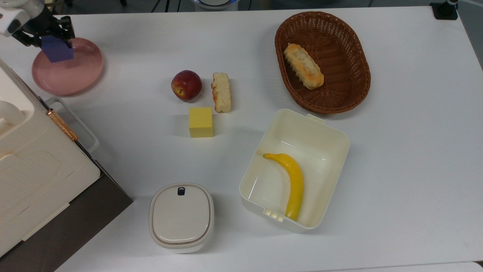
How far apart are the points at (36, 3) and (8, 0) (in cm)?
5.5
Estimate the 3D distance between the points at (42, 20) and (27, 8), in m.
0.062
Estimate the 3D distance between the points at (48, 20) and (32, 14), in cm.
5.6
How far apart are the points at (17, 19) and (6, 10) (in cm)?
2.3
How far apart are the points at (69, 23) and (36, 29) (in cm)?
7.9
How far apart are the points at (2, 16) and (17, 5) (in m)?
0.041
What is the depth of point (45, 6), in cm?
77.6
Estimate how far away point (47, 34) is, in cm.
84.4
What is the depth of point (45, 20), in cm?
77.7
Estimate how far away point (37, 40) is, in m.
0.845
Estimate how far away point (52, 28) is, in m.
0.829
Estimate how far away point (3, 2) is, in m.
0.678
